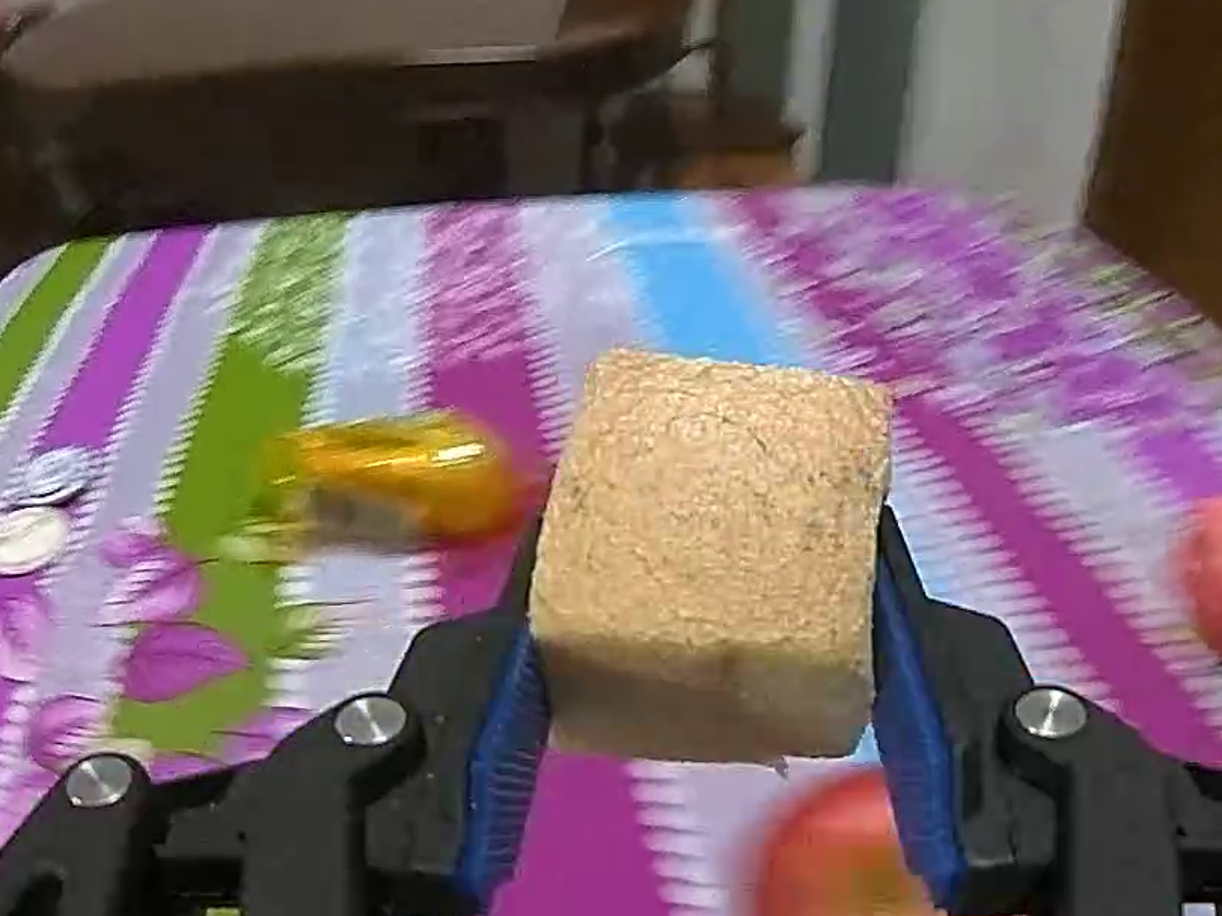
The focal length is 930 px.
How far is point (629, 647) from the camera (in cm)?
9.6
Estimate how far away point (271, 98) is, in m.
0.950
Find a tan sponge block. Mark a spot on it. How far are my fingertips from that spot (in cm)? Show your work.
Where the fingertips would meet: at (709, 566), depth ≈ 13.1 cm
Tan sponge block: at (701, 588), depth ≈ 10.0 cm
Forward = object depth - fingertip depth = 10.0 - 13.1 = -3.1 cm
Right of the fingertips ≈ -0.1 cm
Down from the fingertips ≈ -0.6 cm
Distance = √(forward² + right² + down²) = √((-3.1)² + (-0.1)² + (-0.6)²) = 3.2 cm
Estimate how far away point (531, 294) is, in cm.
50.6
